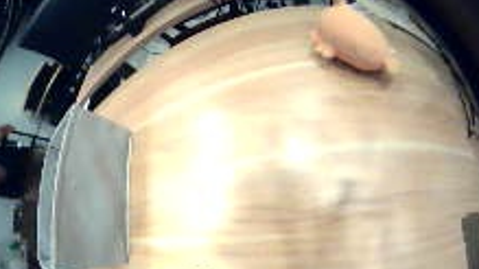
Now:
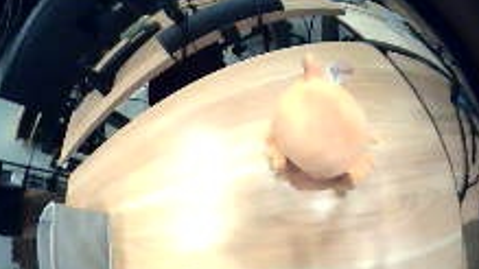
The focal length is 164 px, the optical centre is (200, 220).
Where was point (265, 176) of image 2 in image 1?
[312, 69]
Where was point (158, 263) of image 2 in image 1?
[194, 161]
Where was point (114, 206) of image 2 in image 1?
[138, 125]
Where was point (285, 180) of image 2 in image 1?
[330, 73]
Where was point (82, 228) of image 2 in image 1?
[100, 137]
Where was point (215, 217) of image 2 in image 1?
[267, 101]
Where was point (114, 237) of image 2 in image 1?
[137, 152]
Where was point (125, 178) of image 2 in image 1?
[154, 96]
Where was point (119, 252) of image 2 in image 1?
[139, 168]
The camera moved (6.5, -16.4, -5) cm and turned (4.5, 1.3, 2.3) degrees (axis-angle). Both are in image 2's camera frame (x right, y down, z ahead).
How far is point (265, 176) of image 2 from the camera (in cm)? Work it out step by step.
Same point in image 1: (312, 69)
Lens distortion: too large to triangulate
Estimated depth ~ 23.2 cm
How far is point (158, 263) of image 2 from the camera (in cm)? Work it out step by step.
Same point in image 1: (194, 161)
Lens distortion: small
Without the rotation = (194, 161) rotated by (-4.5, -1.3, -2.3) degrees = (188, 175)
Parallax in y = 175 - 263 = -88 px
Pixels from centre = 175 - 220 = -45 px
Depth = (focal length * move down - pixels from centre * move ahead) / parallax = (164 * (-16.4) - (-45) * (-5)) / (-88) = (-2689.6 - 225) / (-88) = -2914.6 / (-88) = 33.1 cm
